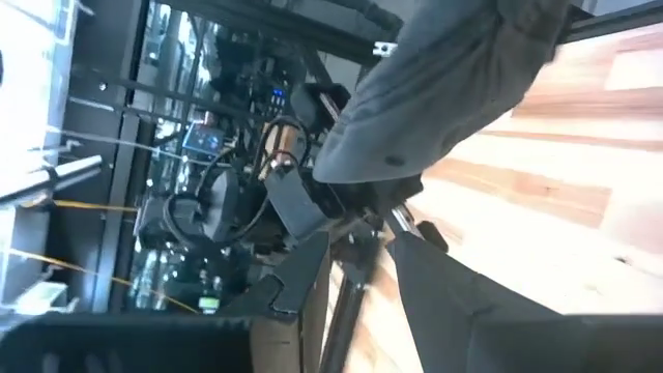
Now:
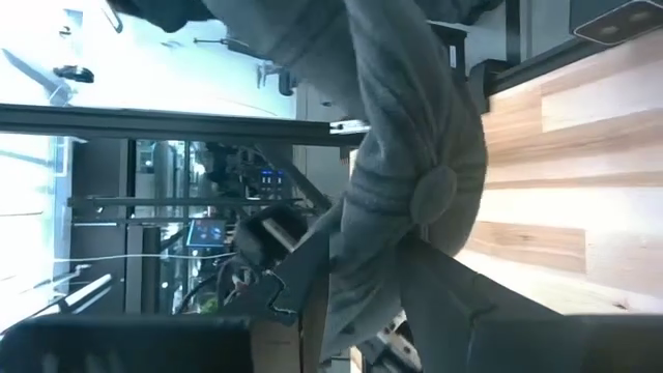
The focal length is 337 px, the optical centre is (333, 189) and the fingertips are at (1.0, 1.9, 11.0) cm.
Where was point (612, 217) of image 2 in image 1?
[648, 181]
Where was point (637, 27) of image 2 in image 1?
out of view
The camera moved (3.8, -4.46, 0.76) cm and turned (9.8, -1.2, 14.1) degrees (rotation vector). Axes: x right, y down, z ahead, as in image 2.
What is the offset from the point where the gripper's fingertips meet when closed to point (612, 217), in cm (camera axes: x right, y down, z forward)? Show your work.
In image 1: (648, 181)
Lens distortion: small
Corrected for the turn = (648, 181) rotated by (-9.8, 1.2, -14.1) degrees = (654, 160)
Parallax in y = 160 - 217 = -57 px
Pixels from centre = 160 - 189 = -29 px
Depth = (focal length * move down - pixels from centre * move ahead) / parallax = (337 * (-4.46) - (-29) * 0.76) / (-57) = (-1503.02 - (-22.04)) / (-57) = -1480.98 / (-57) = 26.0 cm
Right of the camera ≈ 21.9 cm
Down from the camera ≈ 2.1 cm
Offset = (right, down, depth) - fingertips = (21.9, 2.1, 26.0) - (1.0, 1.9, 11.0) = (20.9, 0.2, 15.0) cm
Would the fingertips close on that exact spot? no
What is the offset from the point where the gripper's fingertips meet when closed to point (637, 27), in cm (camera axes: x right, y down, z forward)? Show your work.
In image 1: out of view, so can't triangulate
Depth ≈ 22.4 cm
Right of the camera ≈ 20.5 cm
Down from the camera ≈ -10.9 cm
Offset = (right, down, depth) - fingertips = (20.5, -10.9, 22.4) - (1.0, 1.9, 11.0) = (19.5, -12.8, 11.4) cm
Would the fingertips close on that exact spot? no
